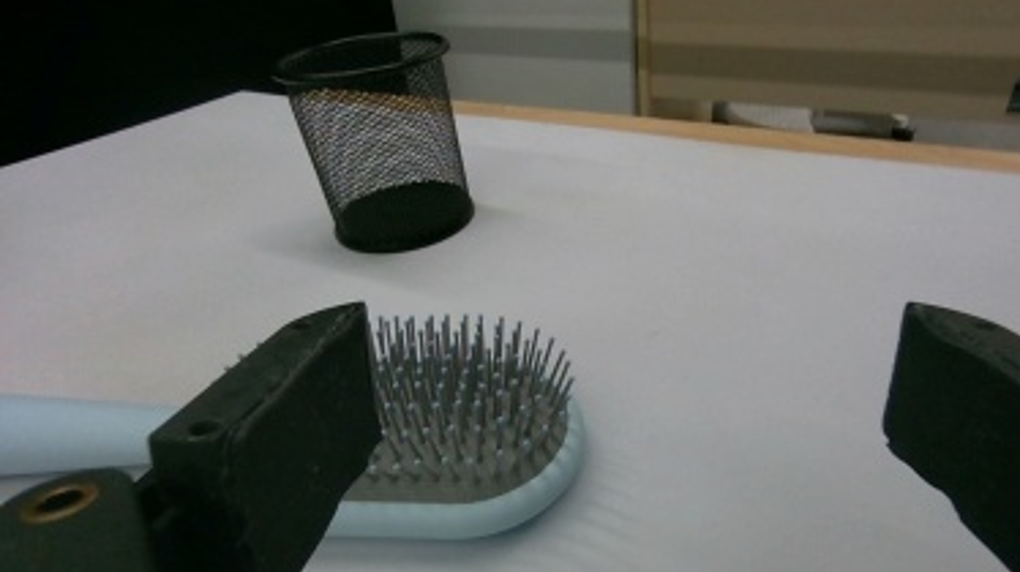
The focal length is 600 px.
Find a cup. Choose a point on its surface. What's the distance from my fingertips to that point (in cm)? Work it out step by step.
Where the fingertips would meet: pixel (623, 325), depth ≈ 11.2 cm
Cup: pixel (372, 143), depth ≈ 29.3 cm
Ahead = object depth - fingertip depth = 29.3 - 11.2 = 18.1 cm
Right of the fingertips ≈ -11.0 cm
Down from the fingertips ≈ -8.0 cm
Straight-line distance = sqrt(ahead^2 + right^2 + down^2) = sqrt(18.1^2 + (-11.0)^2 + (-8.0)^2) = 22.6 cm
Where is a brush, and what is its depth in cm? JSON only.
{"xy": [467, 429], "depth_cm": 18.1}
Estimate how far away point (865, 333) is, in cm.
23.6
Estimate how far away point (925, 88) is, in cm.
123.5
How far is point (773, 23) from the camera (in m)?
1.302
